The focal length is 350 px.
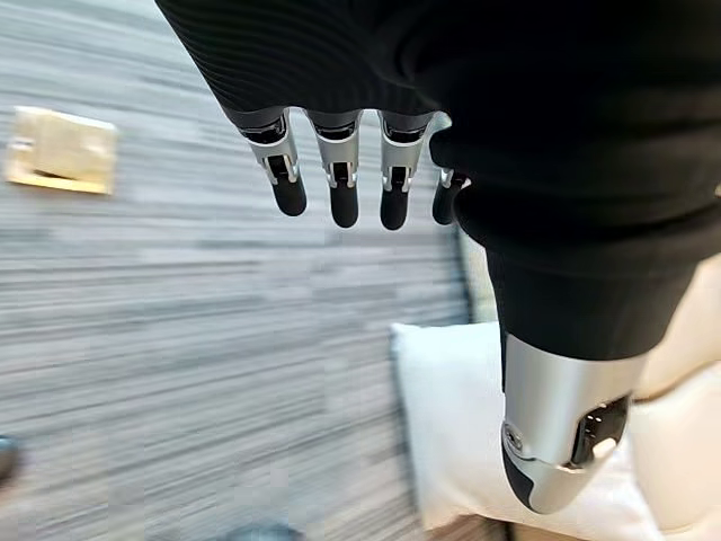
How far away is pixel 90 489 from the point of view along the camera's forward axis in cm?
47.9

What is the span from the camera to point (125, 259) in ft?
1.767

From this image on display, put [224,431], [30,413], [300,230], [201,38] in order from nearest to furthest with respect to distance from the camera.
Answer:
[201,38] < [30,413] < [224,431] < [300,230]

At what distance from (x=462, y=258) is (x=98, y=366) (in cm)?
75.8

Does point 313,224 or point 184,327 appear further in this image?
point 313,224

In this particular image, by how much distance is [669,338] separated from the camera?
57.1 cm

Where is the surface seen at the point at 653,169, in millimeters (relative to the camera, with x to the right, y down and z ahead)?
(36, -15, 45)

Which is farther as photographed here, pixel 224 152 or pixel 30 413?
pixel 224 152

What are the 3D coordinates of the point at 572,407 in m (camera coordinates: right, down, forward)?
(0.036, 0.021, 0.063)

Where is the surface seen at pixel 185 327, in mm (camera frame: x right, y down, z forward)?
(-292, 60, 568)

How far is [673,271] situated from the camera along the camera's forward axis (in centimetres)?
4.9

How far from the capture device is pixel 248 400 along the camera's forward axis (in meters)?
0.599

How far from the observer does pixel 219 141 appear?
632 millimetres

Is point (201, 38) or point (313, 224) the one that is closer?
point (201, 38)

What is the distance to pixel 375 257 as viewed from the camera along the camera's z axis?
776 mm

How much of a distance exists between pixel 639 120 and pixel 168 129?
70.3 cm

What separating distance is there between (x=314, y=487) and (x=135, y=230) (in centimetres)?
52.4

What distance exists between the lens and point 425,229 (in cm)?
85.6

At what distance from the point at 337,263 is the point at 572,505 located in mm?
571

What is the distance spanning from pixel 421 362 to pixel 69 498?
57.4cm

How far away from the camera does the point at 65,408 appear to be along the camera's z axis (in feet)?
1.569

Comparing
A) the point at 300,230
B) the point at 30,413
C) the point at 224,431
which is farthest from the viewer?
the point at 300,230

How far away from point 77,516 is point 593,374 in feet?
2.148
